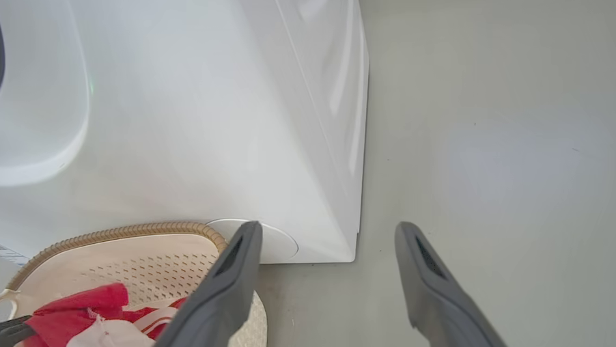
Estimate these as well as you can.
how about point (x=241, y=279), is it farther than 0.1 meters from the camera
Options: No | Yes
No
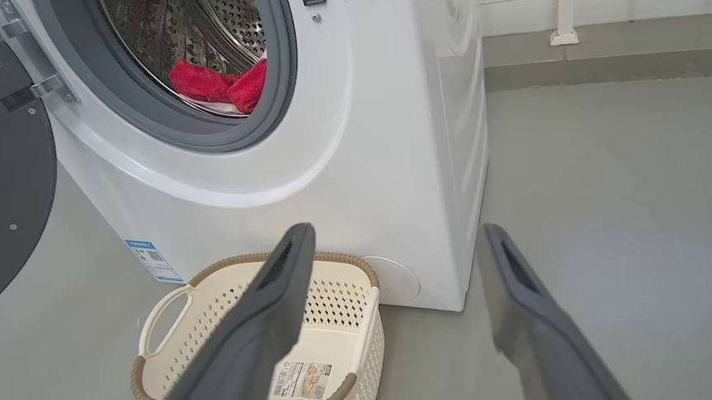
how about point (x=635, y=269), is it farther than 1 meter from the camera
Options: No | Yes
No
